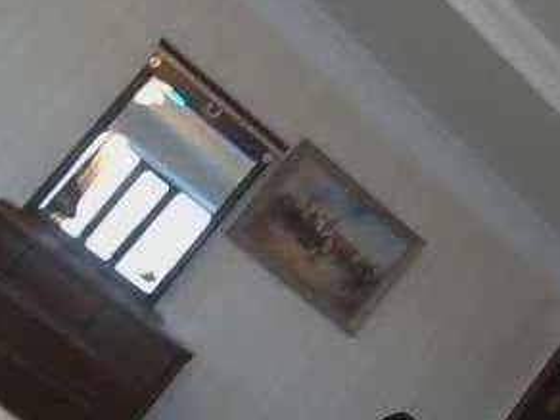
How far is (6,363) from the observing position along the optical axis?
293.6 centimetres

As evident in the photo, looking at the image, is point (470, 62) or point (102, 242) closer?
point (470, 62)

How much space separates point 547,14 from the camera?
8.816 ft

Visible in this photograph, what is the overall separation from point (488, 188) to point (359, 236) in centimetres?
70.7

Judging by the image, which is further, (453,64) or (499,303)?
(499,303)

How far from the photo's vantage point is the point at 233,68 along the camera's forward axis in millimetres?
3619

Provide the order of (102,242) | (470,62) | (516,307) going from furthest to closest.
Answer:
(516,307) > (102,242) > (470,62)

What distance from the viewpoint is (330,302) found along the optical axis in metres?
3.630

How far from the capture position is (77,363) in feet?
9.781

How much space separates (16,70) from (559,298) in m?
2.810

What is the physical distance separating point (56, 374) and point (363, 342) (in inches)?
56.54

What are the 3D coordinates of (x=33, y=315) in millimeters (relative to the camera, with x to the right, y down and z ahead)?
(-929, 407, 2964)

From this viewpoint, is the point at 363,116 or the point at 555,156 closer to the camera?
the point at 555,156

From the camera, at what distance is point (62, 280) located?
2989mm

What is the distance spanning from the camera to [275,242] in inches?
141.56

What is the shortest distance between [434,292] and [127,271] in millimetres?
1476

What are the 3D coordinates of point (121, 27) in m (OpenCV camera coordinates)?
(-0.680, -0.783, 3.538)

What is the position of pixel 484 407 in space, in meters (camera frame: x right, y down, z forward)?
(1.051, 1.015, 3.744)

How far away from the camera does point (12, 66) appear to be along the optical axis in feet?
11.290

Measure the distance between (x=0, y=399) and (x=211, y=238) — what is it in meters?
1.135

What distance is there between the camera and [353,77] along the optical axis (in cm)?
371.5

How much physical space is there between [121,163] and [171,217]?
31.3 cm

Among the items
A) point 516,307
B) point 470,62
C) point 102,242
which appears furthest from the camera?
point 516,307
